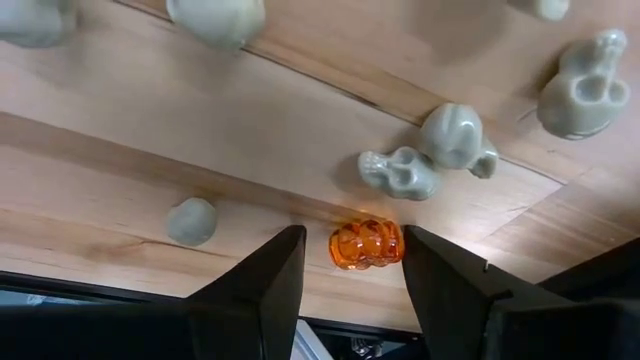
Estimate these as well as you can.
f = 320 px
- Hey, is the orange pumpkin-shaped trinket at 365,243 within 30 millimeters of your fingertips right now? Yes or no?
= yes
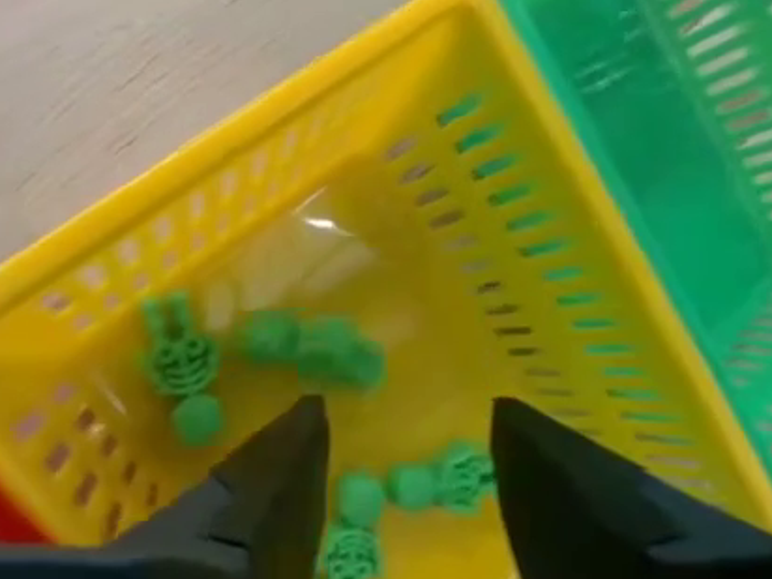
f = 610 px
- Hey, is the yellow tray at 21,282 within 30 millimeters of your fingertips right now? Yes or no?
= no
